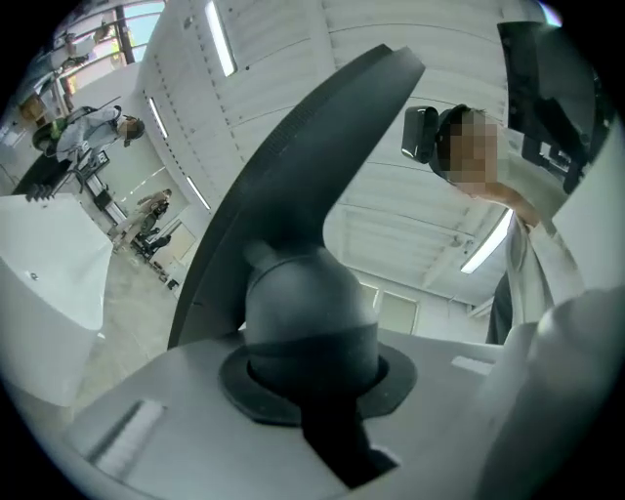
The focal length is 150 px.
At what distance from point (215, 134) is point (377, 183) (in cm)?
292.6

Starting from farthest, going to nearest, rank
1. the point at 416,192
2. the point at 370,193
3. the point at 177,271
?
the point at 177,271 > the point at 370,193 > the point at 416,192

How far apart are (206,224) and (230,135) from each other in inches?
144.96

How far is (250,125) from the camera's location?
1704 millimetres

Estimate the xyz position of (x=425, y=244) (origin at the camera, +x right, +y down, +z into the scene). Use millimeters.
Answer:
(1767, -60, 1949)

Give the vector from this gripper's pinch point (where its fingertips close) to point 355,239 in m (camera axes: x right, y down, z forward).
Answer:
(0.812, -0.214, 2.517)

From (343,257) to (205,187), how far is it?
4.158 m

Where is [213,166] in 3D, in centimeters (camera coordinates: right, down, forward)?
(-221.5, -186.3, 272.4)

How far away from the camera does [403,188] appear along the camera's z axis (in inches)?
61.09

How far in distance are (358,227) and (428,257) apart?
1.299 m

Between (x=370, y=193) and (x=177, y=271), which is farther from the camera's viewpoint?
(x=177, y=271)

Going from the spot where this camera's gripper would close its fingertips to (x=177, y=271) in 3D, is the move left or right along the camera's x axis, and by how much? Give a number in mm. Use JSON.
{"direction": "left", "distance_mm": 3803}

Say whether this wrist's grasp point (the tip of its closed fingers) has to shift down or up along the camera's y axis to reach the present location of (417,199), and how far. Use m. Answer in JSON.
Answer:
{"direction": "up", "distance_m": 0.661}

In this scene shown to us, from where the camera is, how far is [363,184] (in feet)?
5.825

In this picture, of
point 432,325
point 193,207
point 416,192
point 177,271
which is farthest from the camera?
point 193,207

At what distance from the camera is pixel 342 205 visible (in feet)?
6.997

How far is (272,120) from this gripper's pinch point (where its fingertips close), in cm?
233.2

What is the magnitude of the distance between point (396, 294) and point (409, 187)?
2167 mm

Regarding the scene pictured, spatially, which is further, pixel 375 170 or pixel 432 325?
pixel 432 325

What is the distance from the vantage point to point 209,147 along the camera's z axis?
7.628 feet

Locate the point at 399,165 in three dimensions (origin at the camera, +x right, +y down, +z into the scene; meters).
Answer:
(0.995, -0.933, 1.378)

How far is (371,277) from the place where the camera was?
2.997 meters

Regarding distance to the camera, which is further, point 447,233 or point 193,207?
point 193,207

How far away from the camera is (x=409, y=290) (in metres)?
2.710

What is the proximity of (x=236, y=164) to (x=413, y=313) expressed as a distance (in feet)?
14.840

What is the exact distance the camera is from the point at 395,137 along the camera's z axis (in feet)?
3.874

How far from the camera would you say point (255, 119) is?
160.7 cm
